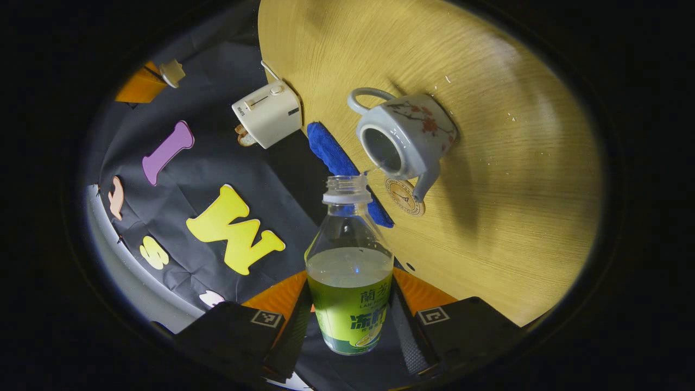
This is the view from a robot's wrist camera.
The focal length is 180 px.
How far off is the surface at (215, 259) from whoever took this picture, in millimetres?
The surface at (215, 259) lies at roughly 516 mm from the camera.
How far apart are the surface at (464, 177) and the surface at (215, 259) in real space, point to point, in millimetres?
A string stretched from the surface at (464, 177) to the surface at (215, 259) would measure 808 mm.
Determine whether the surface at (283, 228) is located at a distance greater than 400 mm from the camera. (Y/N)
Y
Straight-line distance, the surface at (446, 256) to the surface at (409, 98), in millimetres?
Between the surface at (446, 256) and the surface at (409, 98), the distance is 296 mm.
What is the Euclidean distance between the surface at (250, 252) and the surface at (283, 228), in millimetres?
The surface at (250, 252) and the surface at (283, 228) sit about 179 mm from each other.
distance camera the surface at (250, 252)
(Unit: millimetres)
From the look of it, the surface at (250, 252) is 544 mm from the camera.
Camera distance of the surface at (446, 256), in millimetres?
The image puts the surface at (446, 256) at a depth of 265 mm.
